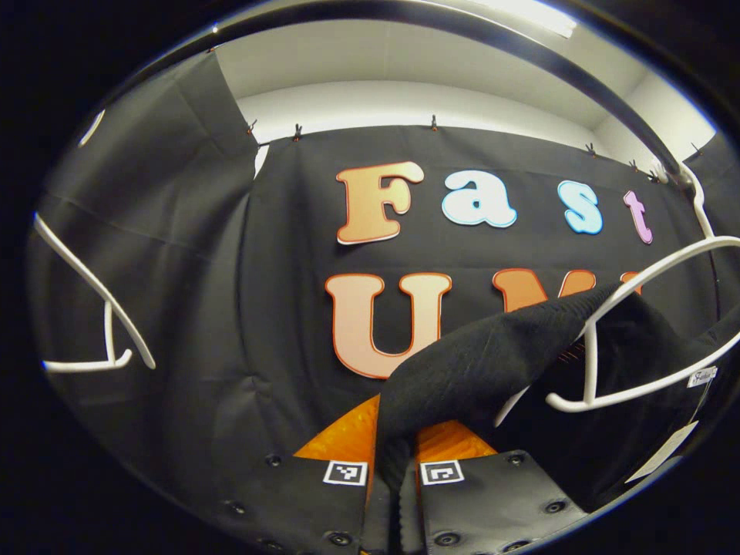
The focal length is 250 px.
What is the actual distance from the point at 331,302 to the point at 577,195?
905 mm

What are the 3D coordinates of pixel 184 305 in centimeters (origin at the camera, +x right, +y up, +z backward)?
(-48.9, -8.0, -50.6)

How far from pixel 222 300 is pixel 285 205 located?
420 millimetres

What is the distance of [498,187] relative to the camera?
26.19 inches

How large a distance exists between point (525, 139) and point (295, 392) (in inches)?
52.68

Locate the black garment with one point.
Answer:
(473, 370)

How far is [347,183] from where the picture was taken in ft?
2.551

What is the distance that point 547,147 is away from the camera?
2.200 ft

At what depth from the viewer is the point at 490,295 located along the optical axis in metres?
0.578

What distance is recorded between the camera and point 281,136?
0.989m

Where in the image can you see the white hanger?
(662, 331)

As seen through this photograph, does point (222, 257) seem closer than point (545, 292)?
No

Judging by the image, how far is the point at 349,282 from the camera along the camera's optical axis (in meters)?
0.674

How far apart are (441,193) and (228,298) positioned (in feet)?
2.451

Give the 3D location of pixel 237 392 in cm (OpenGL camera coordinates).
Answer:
(-39.1, -36.9, -56.2)

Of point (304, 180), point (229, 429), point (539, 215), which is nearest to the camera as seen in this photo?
point (229, 429)

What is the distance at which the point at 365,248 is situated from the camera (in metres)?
0.695

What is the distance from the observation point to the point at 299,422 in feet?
2.030

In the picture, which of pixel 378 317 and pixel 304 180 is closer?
pixel 378 317
